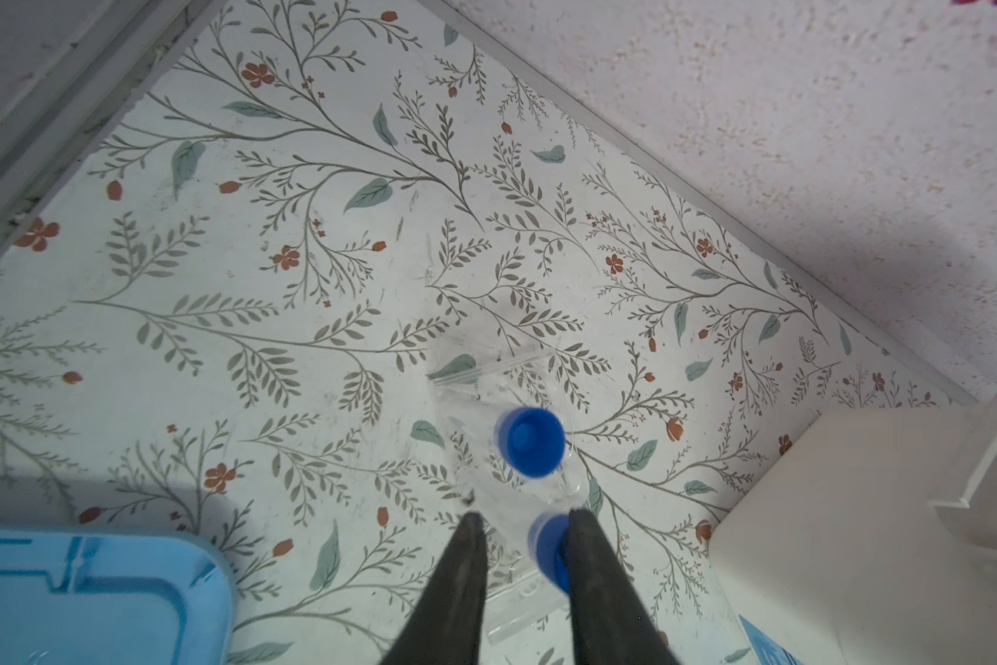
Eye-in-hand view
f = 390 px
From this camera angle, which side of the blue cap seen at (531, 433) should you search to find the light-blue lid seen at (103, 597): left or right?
Left
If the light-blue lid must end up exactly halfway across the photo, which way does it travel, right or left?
Right
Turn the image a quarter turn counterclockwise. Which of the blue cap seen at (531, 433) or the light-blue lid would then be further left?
The blue cap
